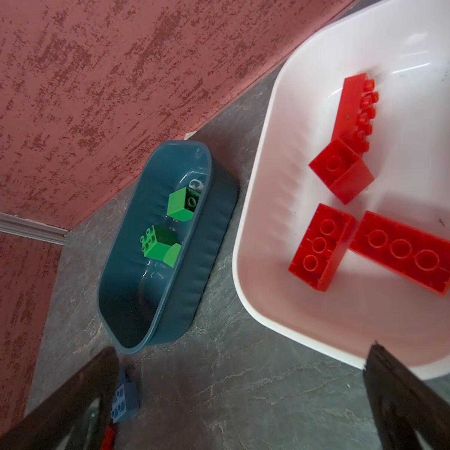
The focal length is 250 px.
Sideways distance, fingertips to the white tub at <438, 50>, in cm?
16.6 cm to the right

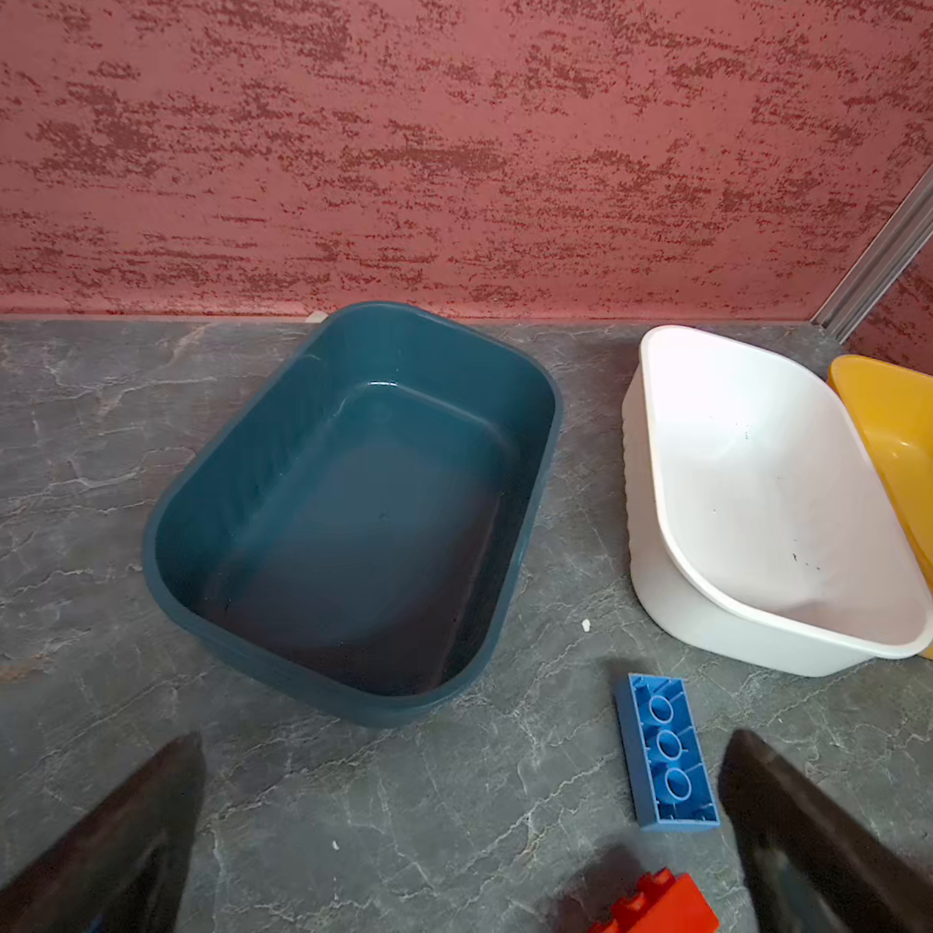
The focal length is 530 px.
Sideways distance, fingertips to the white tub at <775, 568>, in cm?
22.5 cm to the right

